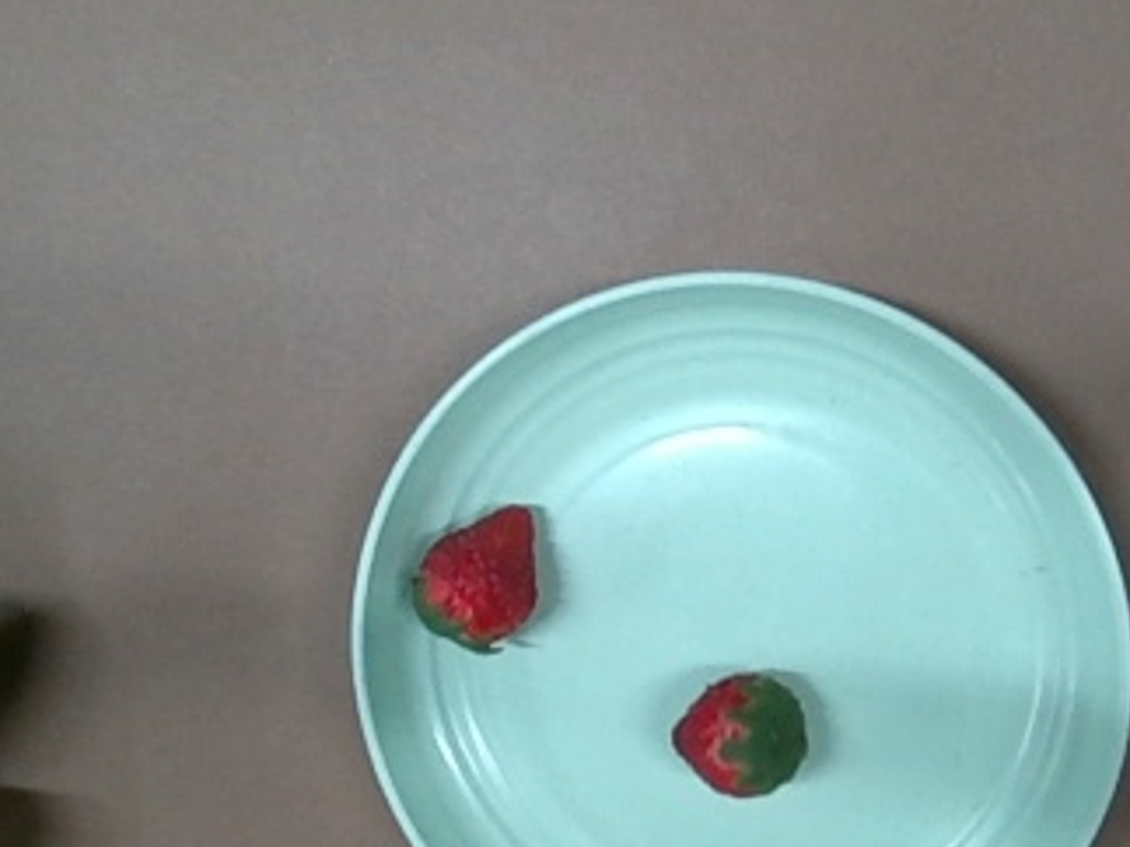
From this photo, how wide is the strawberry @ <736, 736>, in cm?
Roughly 3.1 centimetres.
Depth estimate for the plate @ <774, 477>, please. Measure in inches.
Roughly 13.8 inches.
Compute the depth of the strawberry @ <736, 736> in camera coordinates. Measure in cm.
Roughly 33.5 centimetres.
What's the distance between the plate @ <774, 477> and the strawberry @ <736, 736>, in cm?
Roughly 6.8 centimetres.
